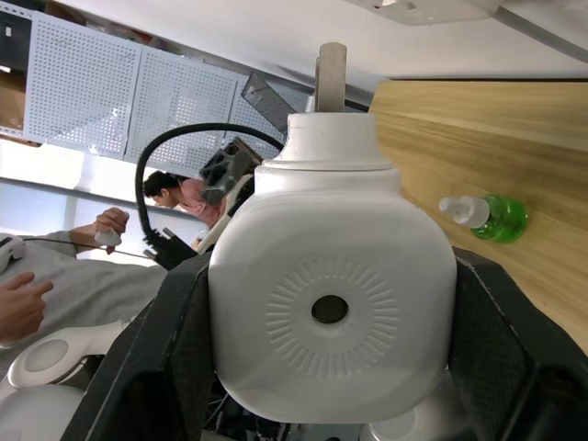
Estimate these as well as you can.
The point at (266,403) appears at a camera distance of 0.084 m.
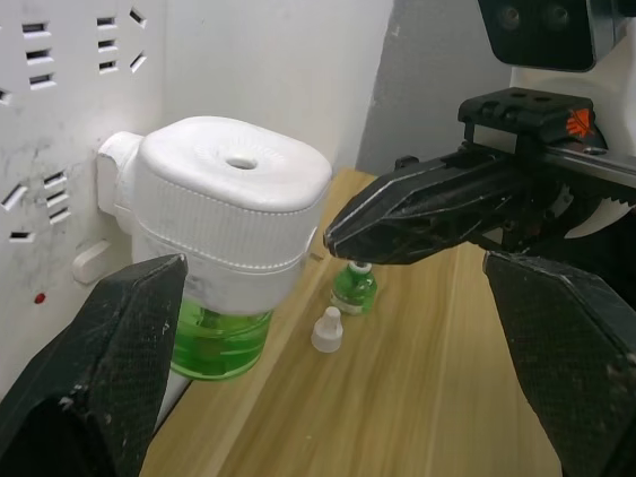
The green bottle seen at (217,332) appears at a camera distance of 0.165 m.
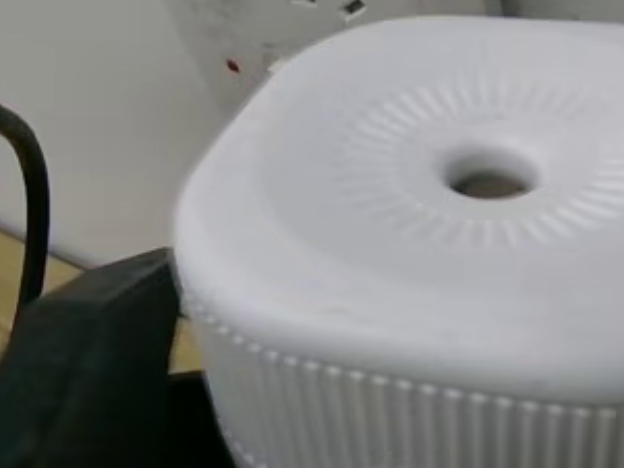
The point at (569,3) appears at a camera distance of 0.165 m.
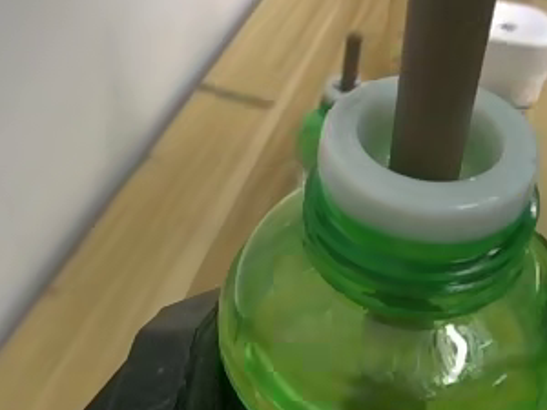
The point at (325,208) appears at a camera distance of 0.069 m.
